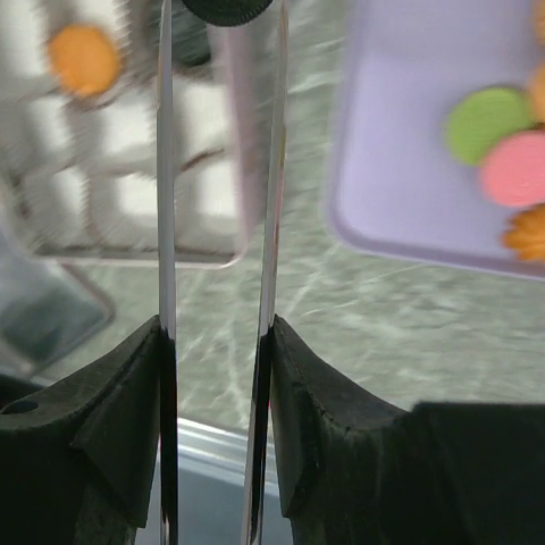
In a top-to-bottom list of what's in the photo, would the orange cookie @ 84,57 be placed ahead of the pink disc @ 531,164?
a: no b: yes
b

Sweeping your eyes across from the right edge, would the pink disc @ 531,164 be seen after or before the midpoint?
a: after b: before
b

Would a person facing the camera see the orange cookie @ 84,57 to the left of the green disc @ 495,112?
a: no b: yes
a

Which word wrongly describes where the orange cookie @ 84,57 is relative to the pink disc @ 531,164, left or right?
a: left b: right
b

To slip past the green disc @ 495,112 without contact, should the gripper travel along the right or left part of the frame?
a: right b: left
b

